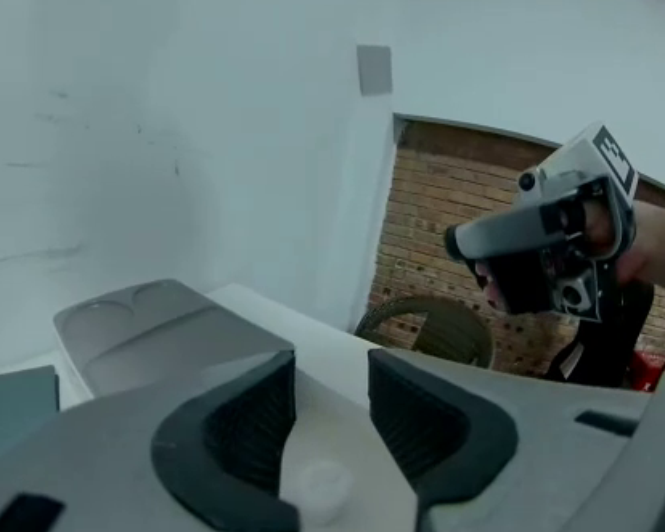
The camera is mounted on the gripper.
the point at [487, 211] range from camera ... 106.8 cm
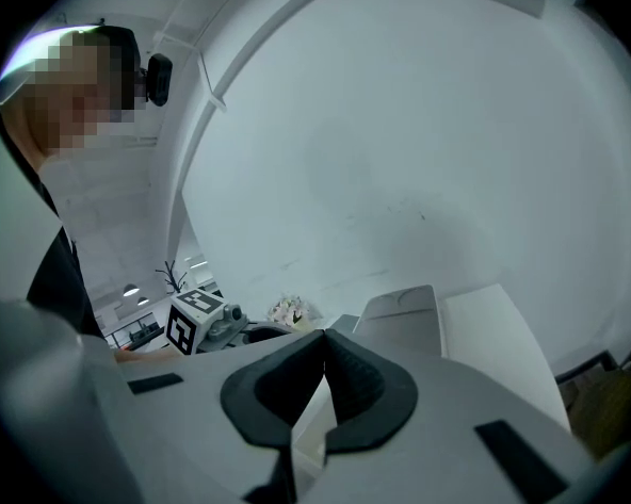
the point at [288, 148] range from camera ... 55.3 cm
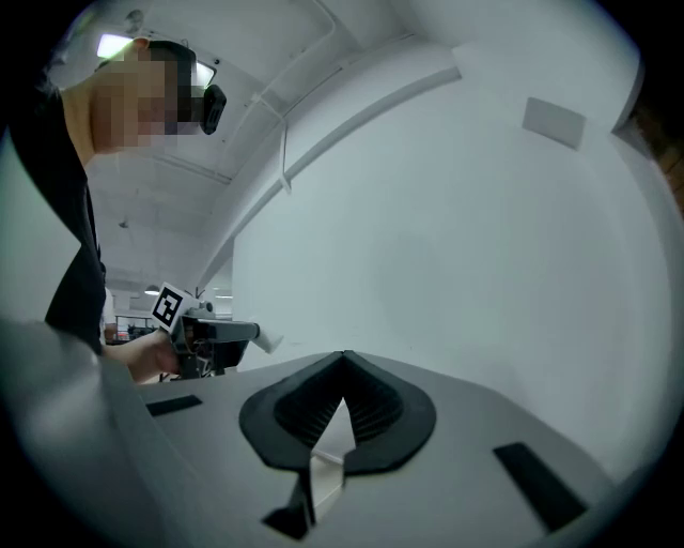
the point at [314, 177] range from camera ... 88.6 cm
